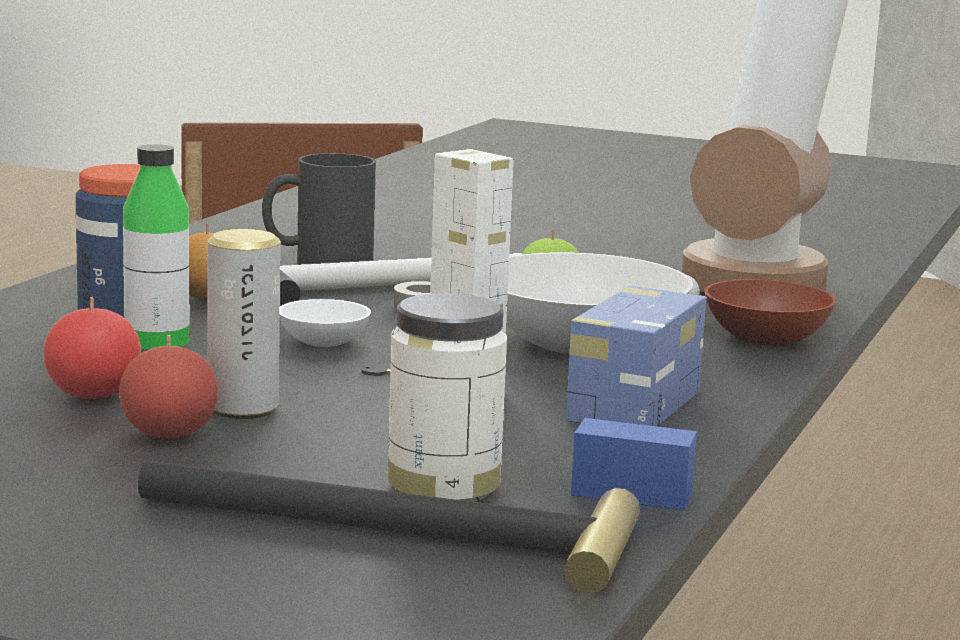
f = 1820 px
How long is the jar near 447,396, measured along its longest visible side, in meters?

0.14 meters

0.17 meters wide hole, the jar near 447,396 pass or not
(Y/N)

Y

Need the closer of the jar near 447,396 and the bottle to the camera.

the jar

